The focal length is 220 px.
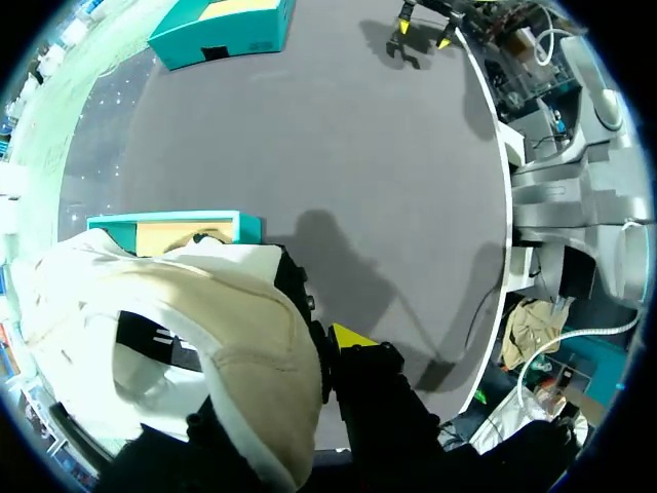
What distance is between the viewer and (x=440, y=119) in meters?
0.39

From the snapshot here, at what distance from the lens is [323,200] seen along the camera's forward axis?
376 millimetres

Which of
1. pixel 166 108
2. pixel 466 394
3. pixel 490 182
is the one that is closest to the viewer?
pixel 166 108

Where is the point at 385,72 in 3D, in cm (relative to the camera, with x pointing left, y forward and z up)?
(-14.9, 37.0, 40.3)

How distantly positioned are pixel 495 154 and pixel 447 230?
30.8 cm

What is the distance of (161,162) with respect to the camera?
333 millimetres

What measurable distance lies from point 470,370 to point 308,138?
743 millimetres

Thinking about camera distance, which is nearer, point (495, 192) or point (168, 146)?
point (168, 146)

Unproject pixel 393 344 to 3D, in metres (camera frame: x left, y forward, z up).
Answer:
(-0.154, 0.410, -0.209)

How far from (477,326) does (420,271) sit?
0.27 m

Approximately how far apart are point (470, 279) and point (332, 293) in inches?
13.31

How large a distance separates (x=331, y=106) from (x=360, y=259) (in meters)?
0.30

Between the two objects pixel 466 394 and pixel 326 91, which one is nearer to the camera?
pixel 326 91

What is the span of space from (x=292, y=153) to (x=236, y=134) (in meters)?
0.12

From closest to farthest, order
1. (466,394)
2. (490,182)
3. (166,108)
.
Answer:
(166,108) < (490,182) < (466,394)

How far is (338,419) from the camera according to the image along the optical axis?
411mm

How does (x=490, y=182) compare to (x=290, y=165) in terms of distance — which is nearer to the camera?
(x=290, y=165)

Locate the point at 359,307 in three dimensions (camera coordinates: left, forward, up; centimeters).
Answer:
(-7.3, 39.6, -11.7)

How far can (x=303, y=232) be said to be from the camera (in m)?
0.38

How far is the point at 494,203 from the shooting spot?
424 millimetres

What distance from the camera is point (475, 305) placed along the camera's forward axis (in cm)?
43.3

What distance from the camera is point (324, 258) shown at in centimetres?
38.2

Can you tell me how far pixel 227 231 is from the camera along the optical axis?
35.3 centimetres
